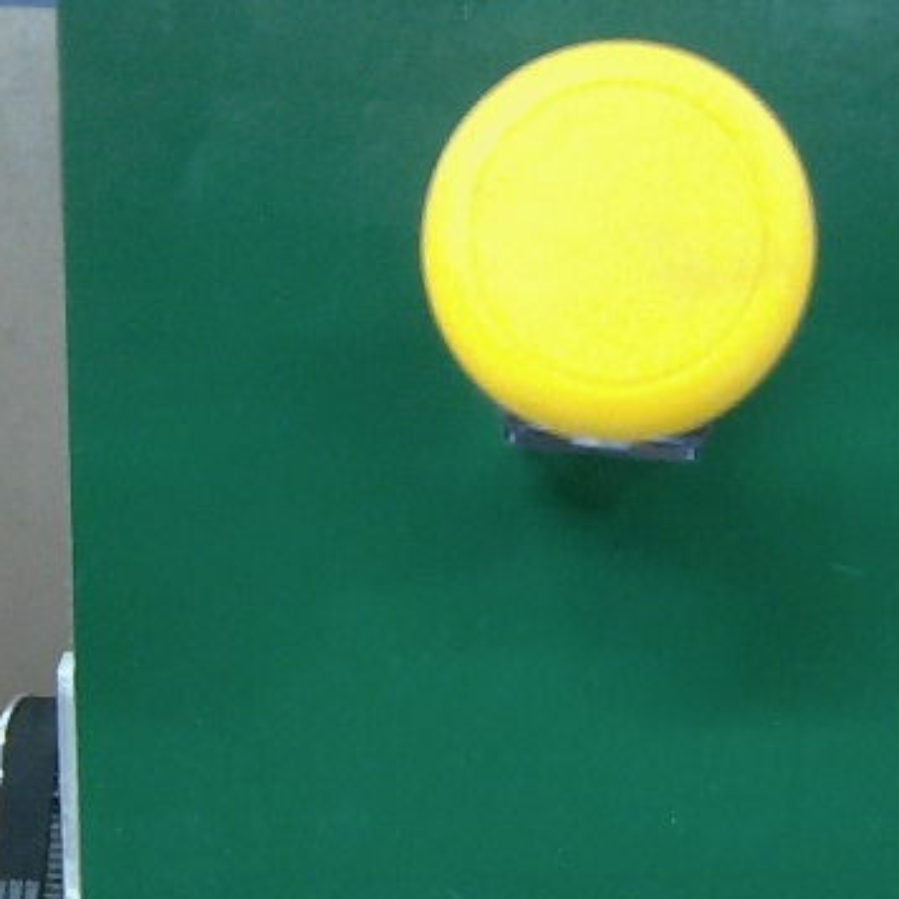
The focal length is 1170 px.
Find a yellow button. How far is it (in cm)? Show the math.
Pixel: (619, 238)
Opposite edges: (476, 385), (760, 101)
Size in pixels = sqrt((760 - 476)^2 + (385 - 101)^2) = 402 px
Real size: about 4.4 cm
Depth = focal length * real size / size in pixels = 1170 * 4.4 / 402 = 12.8 cm
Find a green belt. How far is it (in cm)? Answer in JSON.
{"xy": [511, 816], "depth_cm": 19.1}
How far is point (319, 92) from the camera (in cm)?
18.0
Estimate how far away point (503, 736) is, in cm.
18.9
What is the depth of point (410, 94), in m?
0.180
